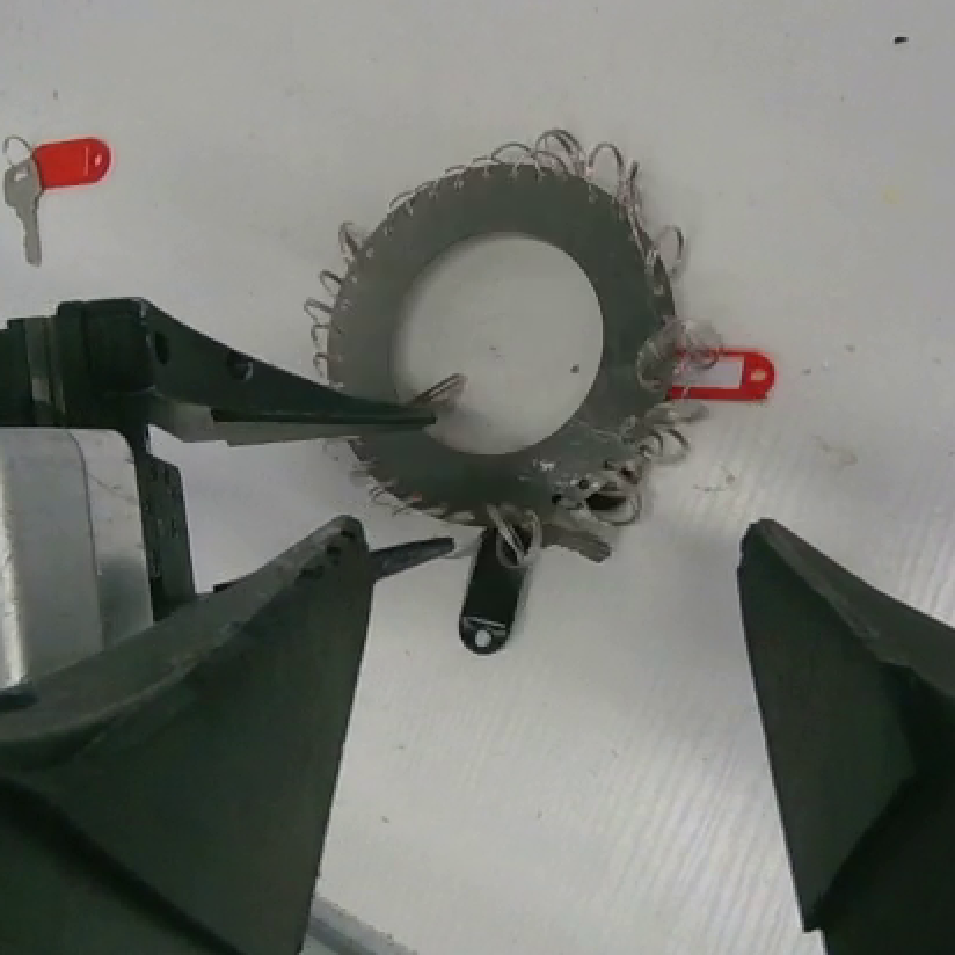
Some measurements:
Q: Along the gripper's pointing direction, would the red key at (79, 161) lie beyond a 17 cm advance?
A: Yes.
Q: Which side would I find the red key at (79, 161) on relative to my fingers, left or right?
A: That's left.
